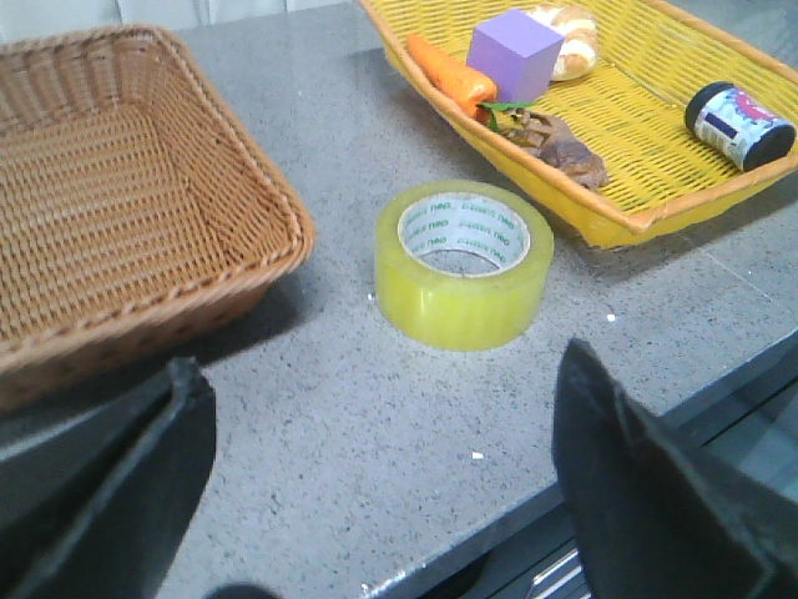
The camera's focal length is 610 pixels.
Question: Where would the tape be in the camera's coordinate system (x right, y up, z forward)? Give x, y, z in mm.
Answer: (27, -21, 345)

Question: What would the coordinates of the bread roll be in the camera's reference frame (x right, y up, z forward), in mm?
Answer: (169, 238, 593)

